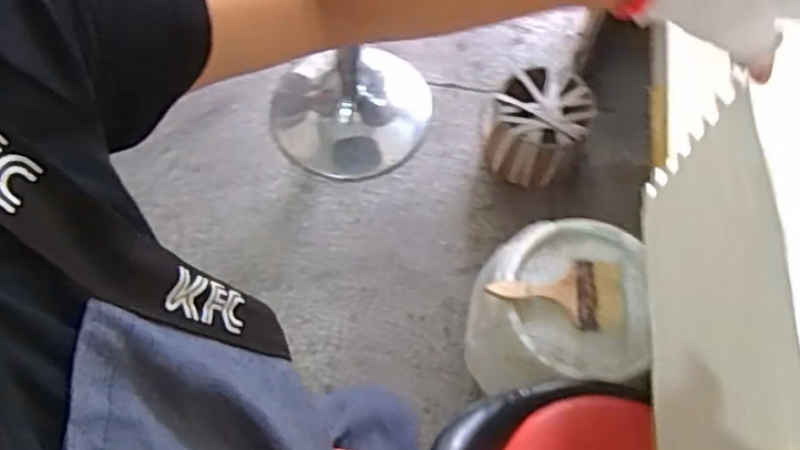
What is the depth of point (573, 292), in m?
0.998
